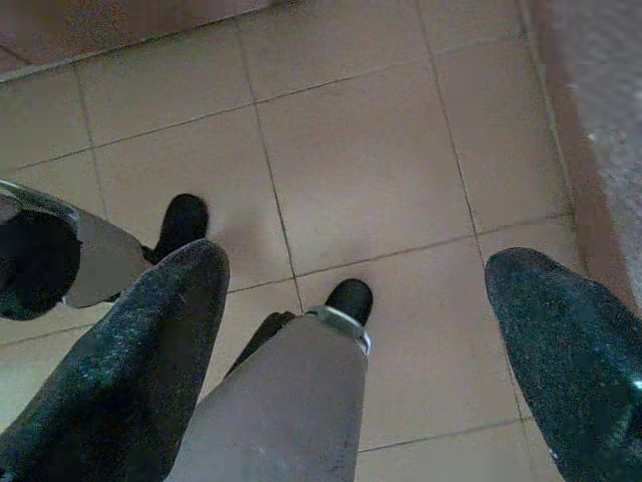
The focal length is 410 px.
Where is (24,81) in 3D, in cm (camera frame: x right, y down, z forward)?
(-50.1, -26.0, 67.1)

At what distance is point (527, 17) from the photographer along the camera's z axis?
0.62 metres

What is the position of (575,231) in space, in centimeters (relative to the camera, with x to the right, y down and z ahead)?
(39.1, -0.8, 61.5)

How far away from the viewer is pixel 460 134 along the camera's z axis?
63.2cm

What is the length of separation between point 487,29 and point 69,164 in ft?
2.35

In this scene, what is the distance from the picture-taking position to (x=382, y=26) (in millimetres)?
640

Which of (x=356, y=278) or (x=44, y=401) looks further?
(x=356, y=278)

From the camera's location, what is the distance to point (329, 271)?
0.65 metres

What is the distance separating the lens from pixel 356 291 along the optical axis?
0.63 metres

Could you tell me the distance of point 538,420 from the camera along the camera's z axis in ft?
0.26

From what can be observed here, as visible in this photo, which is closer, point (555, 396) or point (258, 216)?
point (555, 396)

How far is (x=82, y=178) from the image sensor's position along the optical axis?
26.36 inches

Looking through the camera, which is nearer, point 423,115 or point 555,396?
point 555,396

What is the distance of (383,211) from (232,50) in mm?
361

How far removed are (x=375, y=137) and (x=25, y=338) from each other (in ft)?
2.21

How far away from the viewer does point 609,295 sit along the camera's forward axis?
72 millimetres

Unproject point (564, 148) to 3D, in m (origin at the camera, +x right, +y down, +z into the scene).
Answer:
(0.322, -0.117, 0.530)

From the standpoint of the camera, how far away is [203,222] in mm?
655

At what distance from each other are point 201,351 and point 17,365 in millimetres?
786

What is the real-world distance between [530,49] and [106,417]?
0.73 meters

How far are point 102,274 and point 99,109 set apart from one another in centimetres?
40.1
